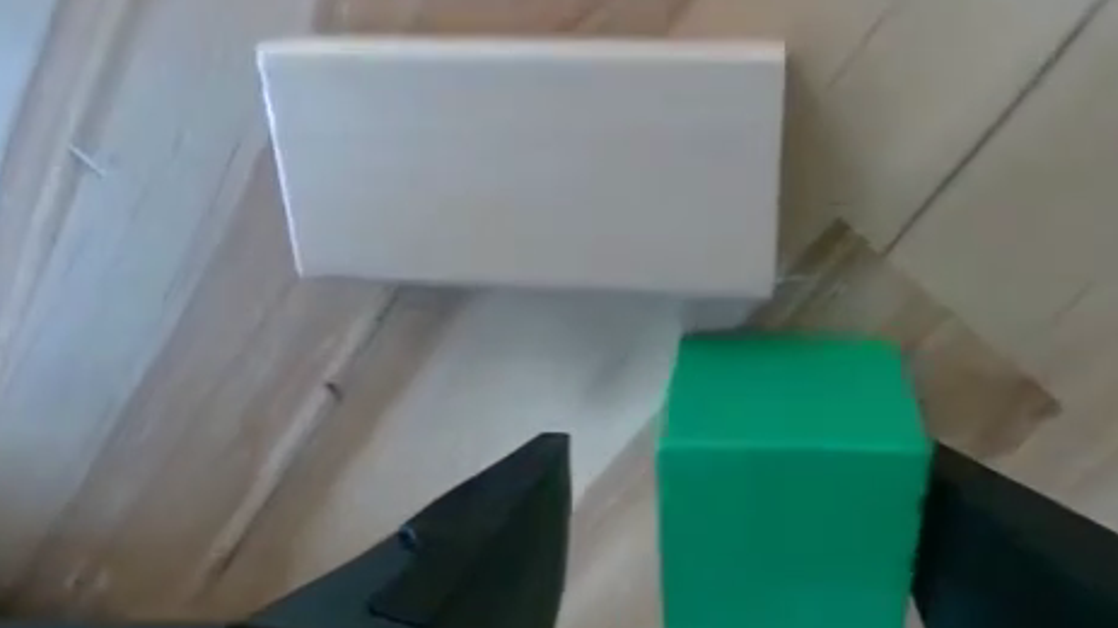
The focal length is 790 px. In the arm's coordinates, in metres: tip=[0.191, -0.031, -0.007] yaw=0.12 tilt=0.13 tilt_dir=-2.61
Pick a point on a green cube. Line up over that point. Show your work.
Green cube: at (795, 448)
Where the gripper would land: (745, 474)
Error right in the picture ≈ 0.006 m
Error up in the picture ≈ 0.015 m
Picture right, in the arm's axes = (cos(yaw), sin(yaw)) = (cos(0.12), sin(0.12)) = (0.993, 0.120)
Picture up, in the arm's axes = (-sin(yaw), cos(yaw)) = (-0.120, 0.993)
Move = error right * picture right + error up * picture up = 0.006 * (0.993, 0.120) + 0.015 * (-0.120, 0.993) = (0.004, 0.016) m
Target = tip + move = (0.191, -0.031) + (0.004, 0.016) = (0.195, -0.015) m
Length of the move = sqrt(0.004^2 + 0.016^2) = 0.016 m
Lined up to begin with (within 0.02 m)? 0.016 < 0.02, so yes
